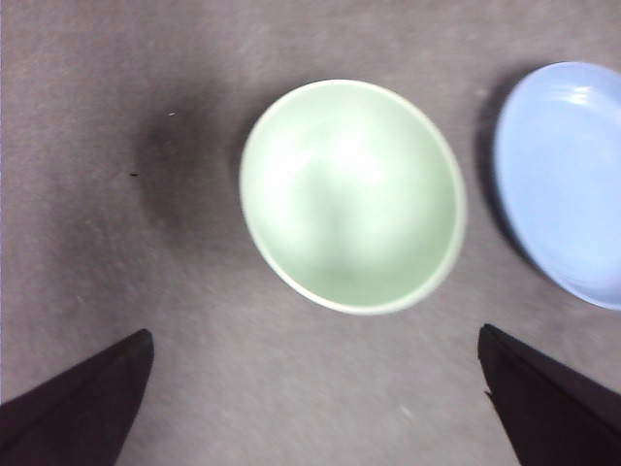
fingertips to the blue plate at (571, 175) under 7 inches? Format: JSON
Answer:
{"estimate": false}
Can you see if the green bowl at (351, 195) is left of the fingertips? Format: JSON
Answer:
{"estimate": false}
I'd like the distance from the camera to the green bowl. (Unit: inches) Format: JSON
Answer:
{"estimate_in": 12.2}
